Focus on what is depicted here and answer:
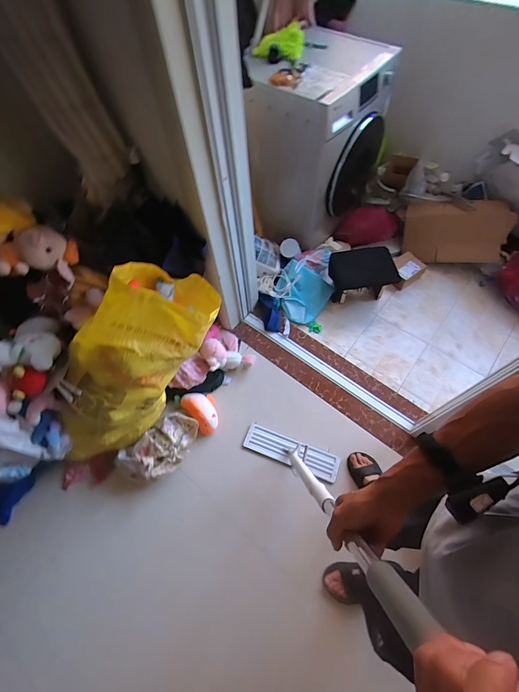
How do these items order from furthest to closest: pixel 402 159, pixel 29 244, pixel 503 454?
pixel 402 159 → pixel 29 244 → pixel 503 454

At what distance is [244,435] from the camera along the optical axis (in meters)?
1.428

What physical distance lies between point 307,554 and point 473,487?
1.120m

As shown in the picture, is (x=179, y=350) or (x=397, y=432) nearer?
(x=179, y=350)

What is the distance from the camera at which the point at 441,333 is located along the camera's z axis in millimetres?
1722

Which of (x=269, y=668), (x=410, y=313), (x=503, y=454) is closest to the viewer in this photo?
(x=503, y=454)

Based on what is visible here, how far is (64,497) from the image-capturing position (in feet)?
4.504

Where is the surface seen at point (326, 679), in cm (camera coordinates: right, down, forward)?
(23.8, 118.0, 110.3)

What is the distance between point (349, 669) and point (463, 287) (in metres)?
1.876

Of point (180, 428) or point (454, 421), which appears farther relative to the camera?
point (180, 428)

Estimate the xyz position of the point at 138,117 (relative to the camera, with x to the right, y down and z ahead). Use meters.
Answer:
(-0.344, -0.647, 0.883)

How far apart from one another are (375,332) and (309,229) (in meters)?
0.817

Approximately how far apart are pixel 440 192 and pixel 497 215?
1.403 ft

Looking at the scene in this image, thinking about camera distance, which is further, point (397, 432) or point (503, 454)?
point (397, 432)

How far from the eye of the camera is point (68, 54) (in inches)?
29.36

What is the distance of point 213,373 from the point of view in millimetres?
1483

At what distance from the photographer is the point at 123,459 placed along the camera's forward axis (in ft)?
4.199

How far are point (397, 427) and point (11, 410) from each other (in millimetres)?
1535

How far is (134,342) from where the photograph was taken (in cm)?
99.2

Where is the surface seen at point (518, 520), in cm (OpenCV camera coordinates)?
(31.0, 20.9, 37.2)

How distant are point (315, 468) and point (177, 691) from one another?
34.87 inches

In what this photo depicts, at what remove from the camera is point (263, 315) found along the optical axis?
68.33 inches

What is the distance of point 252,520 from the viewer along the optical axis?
1330 millimetres
